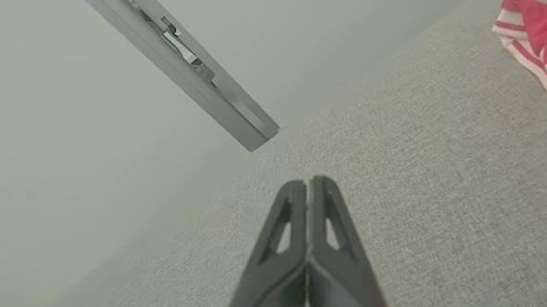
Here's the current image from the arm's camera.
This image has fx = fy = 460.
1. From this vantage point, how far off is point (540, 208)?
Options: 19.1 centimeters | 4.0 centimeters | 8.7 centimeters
19.1 centimeters
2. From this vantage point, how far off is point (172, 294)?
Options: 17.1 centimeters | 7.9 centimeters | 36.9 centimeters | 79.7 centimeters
36.9 centimeters
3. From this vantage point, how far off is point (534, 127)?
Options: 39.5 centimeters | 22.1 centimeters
22.1 centimeters
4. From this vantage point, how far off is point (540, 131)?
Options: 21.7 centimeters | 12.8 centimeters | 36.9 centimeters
21.7 centimeters
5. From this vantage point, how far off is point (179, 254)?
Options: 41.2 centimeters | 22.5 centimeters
41.2 centimeters
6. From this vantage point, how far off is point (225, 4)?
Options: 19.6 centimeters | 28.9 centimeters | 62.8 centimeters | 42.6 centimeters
62.8 centimeters
